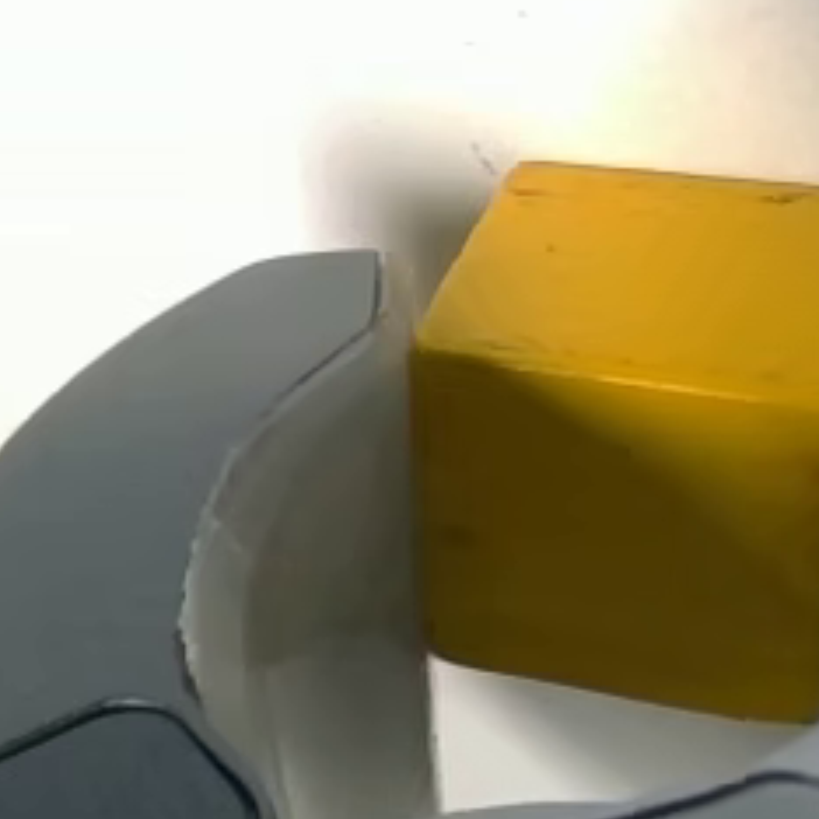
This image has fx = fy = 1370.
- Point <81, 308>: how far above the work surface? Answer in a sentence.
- Measured up from the work surface, point <81, 308> is at 0.0 cm.
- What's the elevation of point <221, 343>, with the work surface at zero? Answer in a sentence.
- Relative to the work surface, the height of point <221, 343> is 5.7 cm.
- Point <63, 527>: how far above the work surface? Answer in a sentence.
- Measured up from the work surface, point <63, 527> is at 8.0 cm.
